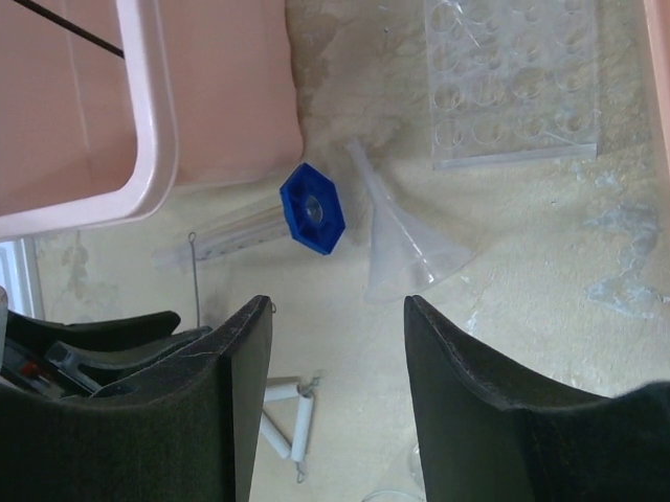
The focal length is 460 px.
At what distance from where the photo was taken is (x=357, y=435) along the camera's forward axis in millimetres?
322

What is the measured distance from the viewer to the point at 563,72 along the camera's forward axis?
23.0cm

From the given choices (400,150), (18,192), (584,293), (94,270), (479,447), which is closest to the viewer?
(479,447)

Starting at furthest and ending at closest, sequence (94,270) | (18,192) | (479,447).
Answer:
(94,270), (18,192), (479,447)

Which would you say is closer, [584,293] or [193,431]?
[193,431]

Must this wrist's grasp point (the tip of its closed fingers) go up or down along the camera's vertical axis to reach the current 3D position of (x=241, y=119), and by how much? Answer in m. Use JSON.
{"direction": "up", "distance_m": 0.087}

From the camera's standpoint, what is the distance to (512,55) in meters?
0.240

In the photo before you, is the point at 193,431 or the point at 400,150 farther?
the point at 400,150

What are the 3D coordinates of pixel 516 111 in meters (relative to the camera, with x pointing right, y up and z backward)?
(0.097, 0.075, -0.243)

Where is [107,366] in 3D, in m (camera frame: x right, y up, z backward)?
(-0.126, -0.064, -0.250)

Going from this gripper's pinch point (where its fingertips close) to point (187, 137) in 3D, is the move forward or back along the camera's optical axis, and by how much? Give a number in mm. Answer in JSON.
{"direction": "forward", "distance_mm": 53}

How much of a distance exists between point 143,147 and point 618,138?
219 mm

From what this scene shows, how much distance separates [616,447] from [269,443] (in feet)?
1.175

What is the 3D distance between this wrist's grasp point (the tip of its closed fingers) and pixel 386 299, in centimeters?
15.1

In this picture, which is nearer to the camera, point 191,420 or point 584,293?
point 191,420

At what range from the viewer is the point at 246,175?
0.852 feet

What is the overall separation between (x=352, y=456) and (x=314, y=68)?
27.1 cm

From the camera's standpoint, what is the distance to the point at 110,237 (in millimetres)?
426

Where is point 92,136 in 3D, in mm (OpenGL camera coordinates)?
(-189, 89, -357)

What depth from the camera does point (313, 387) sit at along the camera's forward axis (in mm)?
334

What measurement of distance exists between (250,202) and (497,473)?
29.9 centimetres

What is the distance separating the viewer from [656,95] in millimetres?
181

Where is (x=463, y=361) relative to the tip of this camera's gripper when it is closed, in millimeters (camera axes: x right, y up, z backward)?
(25, -4, 60)

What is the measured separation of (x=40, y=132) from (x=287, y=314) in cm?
21.9

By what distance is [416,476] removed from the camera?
0.996 feet

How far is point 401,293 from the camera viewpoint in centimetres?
29.1

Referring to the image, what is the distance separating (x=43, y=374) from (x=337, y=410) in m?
0.186
